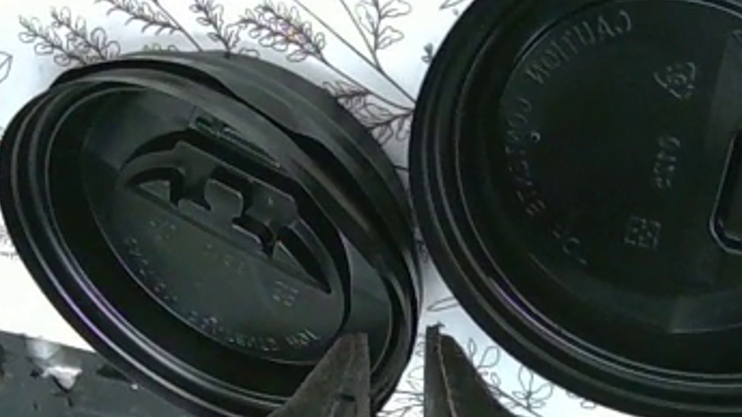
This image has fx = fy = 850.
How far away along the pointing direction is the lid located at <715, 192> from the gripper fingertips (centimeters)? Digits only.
2.0
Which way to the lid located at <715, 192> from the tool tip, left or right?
right
